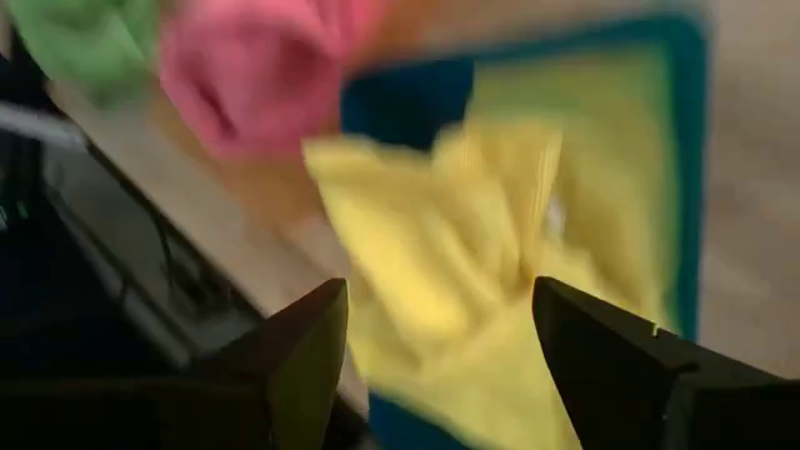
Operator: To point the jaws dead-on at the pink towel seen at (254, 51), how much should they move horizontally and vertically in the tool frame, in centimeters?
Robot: Translate 11.6 cm left and 7.0 cm up.
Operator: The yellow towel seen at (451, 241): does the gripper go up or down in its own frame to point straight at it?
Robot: To aim directly at the yellow towel seen at (451, 241), the end effector must shift, in its own frame, down.
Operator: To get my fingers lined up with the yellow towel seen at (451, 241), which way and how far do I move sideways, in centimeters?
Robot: Roughly 1.2 cm right for the yellow towel seen at (451, 241).
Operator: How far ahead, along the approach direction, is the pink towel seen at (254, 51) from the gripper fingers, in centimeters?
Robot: 20.6 cm in the pointing direction.
